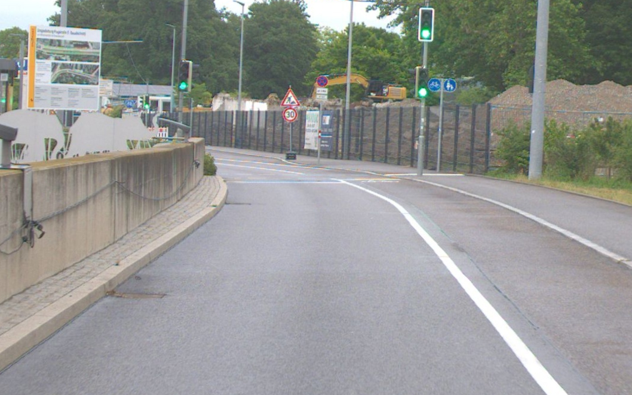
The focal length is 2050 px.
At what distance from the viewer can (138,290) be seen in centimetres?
1812

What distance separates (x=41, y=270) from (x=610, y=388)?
6212 mm

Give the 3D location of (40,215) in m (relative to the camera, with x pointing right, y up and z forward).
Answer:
(-2.21, -0.14, 16.50)

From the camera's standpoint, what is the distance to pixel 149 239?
23.5 meters

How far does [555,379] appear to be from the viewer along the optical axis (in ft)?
40.2

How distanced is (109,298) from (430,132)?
5479 centimetres

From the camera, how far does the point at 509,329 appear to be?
598 inches

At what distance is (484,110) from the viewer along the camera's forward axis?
204 feet

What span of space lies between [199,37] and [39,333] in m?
46.2

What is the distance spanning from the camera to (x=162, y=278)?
19.3 meters

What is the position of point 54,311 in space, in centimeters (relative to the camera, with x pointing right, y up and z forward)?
(-189, -82, 1484)

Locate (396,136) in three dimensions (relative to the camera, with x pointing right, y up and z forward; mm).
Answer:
(3070, 2290, 77933)

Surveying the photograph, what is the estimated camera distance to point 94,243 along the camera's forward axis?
19.8 m

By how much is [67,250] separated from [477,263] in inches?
212

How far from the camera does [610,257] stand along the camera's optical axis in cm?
2290

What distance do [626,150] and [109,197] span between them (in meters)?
30.6

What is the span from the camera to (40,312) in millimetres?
14633
